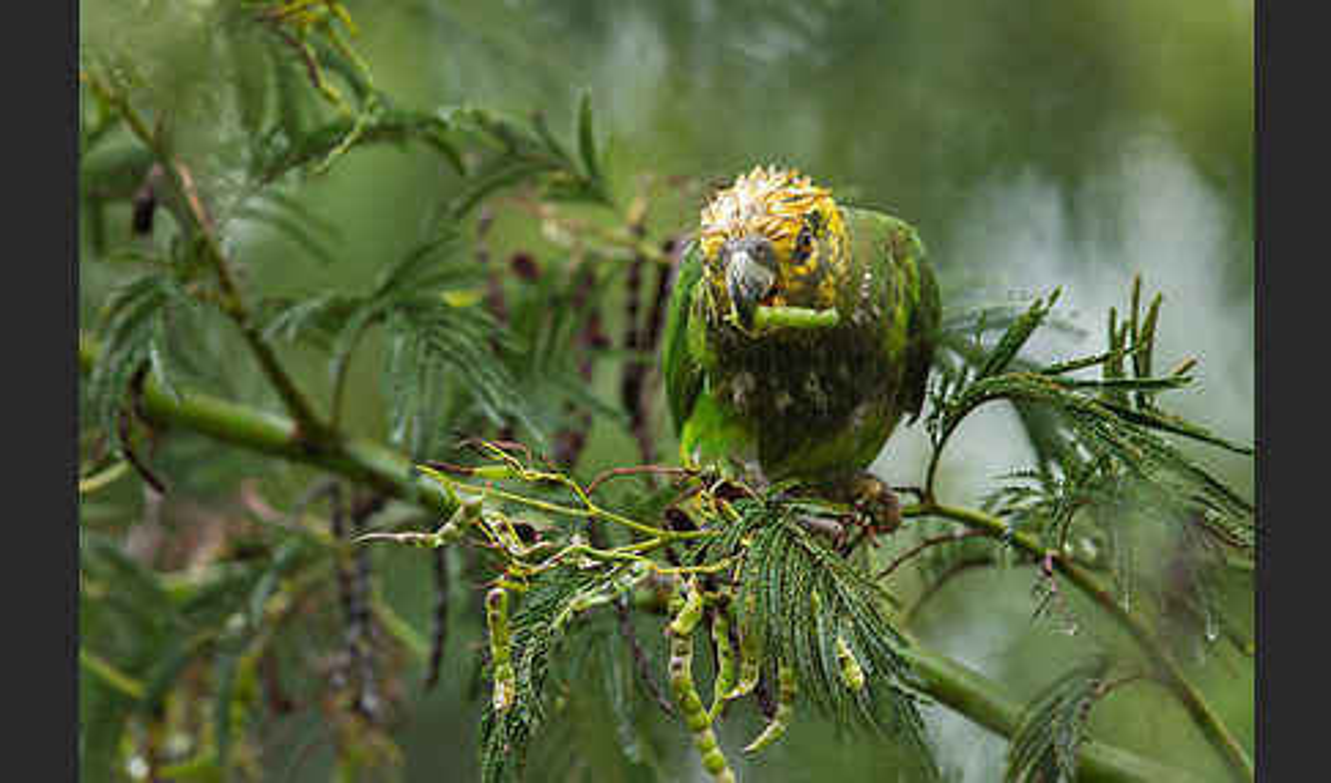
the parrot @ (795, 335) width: 13.5 centimetres
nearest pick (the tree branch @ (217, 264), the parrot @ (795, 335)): The parrot
